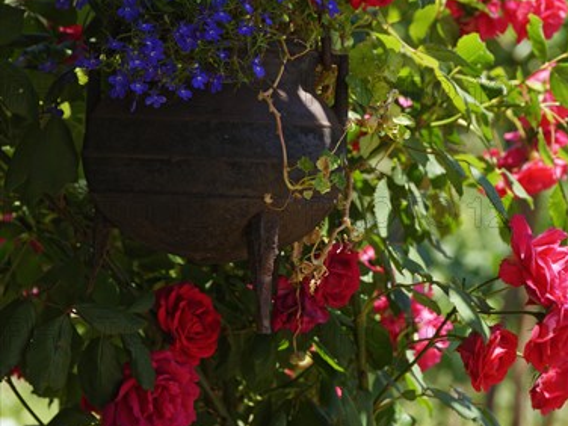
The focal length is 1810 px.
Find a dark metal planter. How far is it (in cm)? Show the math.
Location: (216, 166)
Opposite edges: (92, 194), (343, 139)
Apparent size = sqrt((343 - 92)^2 + (194 - 139)^2) = 257 px
Actual size ≈ 22.2 cm
Distance from the camera = focal length * actual size / apparent size = 1810 * 22.2 / 257 = 156.4 cm
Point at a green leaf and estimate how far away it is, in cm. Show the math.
Location: (50, 355)
Opposite edges: (41, 393), (59, 316)
Apparent size = sqrt((59 - 41)^2 + (393 - 316)^2) = 79 px
Actual size ≈ 7.0 cm
Distance from the camera = focal length * actual size / apparent size = 1810 * 7.0 / 79 = 160.4 cm
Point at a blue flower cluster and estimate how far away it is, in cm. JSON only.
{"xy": [195, 9], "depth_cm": 158.3}
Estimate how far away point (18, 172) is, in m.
1.617
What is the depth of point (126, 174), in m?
1.566
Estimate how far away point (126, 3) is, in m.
1.575
